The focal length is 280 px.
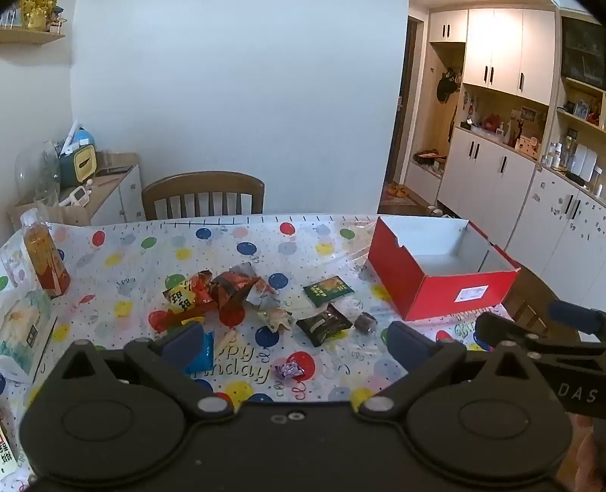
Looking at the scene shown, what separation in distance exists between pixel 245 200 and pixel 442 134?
2745 millimetres

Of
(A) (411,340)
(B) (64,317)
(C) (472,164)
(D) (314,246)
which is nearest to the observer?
(A) (411,340)

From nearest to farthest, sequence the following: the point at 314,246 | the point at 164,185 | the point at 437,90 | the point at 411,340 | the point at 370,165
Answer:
the point at 411,340 < the point at 314,246 < the point at 164,185 < the point at 370,165 < the point at 437,90

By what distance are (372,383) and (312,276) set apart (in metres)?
0.253

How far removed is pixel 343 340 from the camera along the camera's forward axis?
436mm

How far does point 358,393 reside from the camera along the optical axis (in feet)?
1.174

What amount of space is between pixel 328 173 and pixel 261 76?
59.9cm

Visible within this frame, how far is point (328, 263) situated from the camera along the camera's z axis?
0.604m

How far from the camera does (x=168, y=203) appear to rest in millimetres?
942

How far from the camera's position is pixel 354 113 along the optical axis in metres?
1.244

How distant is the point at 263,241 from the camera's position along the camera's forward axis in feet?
2.152

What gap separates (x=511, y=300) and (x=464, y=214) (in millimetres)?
1896

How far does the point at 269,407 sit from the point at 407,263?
1.497 ft

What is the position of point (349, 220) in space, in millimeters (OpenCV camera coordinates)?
(143, -105, 772)

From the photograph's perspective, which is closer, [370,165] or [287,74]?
[287,74]

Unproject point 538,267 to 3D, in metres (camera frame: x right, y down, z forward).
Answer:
(1.715, 0.065, 1.473)

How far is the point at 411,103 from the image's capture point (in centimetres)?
262.4

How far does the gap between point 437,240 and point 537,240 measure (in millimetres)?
1595

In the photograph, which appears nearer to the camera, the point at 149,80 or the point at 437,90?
the point at 149,80

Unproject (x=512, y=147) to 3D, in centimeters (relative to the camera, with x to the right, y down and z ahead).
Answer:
(185.4, -96.7, 178.0)

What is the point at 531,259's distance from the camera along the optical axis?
1.531 m

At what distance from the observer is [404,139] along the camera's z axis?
9.433ft

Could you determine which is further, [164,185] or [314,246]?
[164,185]
